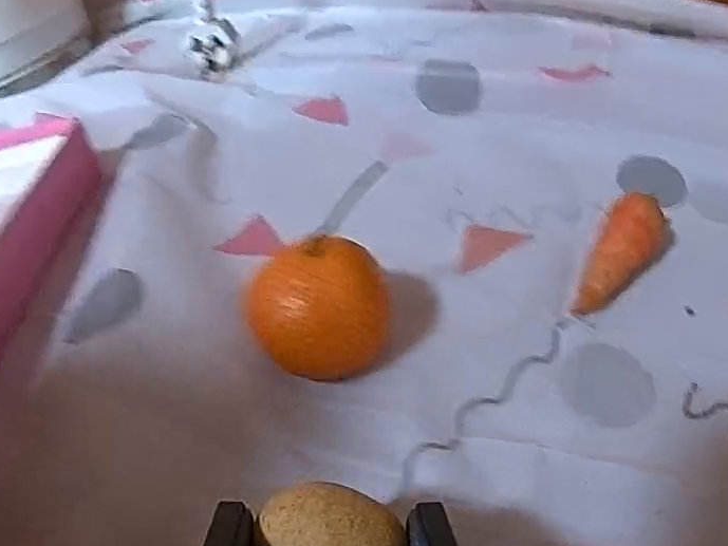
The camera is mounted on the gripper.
After trading the spots of the tangerine near (316,307) and the small carrot near (633,231), which way would the small carrot near (633,231) have moved in the picture, right or left?
1: left
2: right
1
Which way, left or right in the camera's view, would the tangerine near (316,307) move if kicked on the side turned toward the small carrot near (633,231)?
1: left
2: right
1
